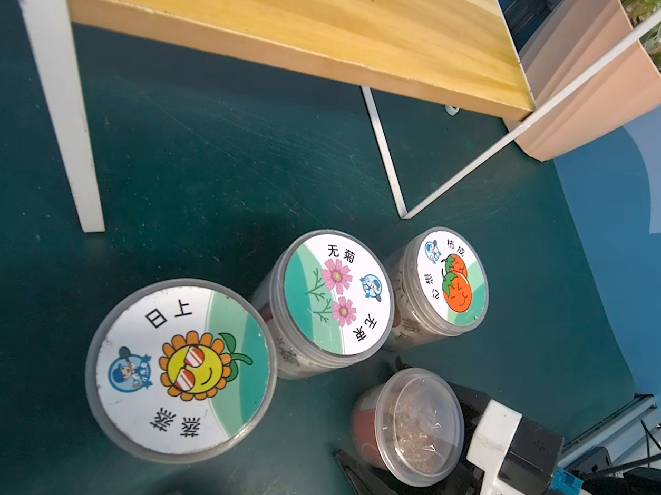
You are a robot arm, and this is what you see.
the upright seed container seen at <412, 430> L/R: right
